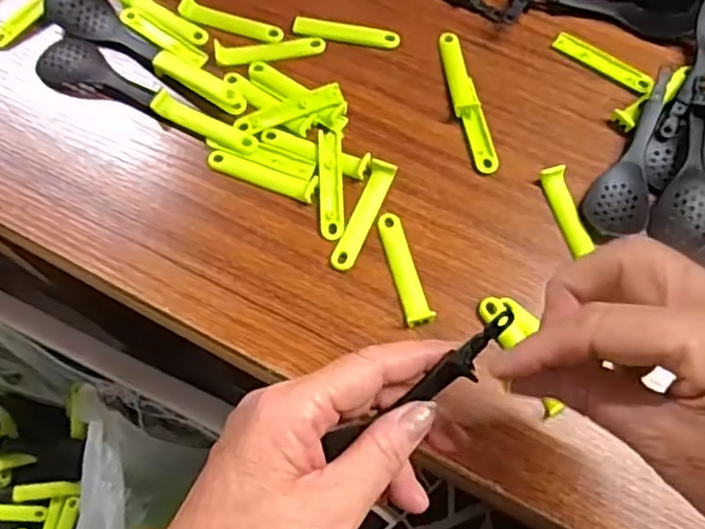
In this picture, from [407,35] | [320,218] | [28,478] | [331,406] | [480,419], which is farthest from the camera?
[28,478]

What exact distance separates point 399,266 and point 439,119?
0.113 metres

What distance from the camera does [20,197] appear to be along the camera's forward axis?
0.469 meters

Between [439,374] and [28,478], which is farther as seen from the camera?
[28,478]

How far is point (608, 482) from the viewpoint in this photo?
1.240 ft

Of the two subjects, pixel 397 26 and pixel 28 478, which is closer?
pixel 397 26

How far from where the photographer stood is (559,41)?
0.495 metres

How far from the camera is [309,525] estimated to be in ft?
0.888

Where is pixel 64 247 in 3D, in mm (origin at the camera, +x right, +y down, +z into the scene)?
(-181, -11, 453)

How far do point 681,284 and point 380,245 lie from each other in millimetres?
214

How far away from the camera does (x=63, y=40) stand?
526 mm

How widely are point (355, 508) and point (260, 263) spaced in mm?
195

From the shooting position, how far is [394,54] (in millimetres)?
498

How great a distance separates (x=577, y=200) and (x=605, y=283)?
0.186 metres

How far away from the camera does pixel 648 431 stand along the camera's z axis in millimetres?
251

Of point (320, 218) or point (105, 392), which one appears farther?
point (105, 392)

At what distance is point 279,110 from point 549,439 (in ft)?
0.892

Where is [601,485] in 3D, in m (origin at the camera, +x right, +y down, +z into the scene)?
(0.136, 0.121, 0.377)

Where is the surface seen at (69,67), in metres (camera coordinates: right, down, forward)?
(-0.200, -0.140, 0.507)

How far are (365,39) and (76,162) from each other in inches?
8.49

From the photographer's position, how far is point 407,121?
476 millimetres

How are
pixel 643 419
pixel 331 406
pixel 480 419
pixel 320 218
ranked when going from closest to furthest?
pixel 643 419 → pixel 331 406 → pixel 480 419 → pixel 320 218

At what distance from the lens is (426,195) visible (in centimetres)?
45.3
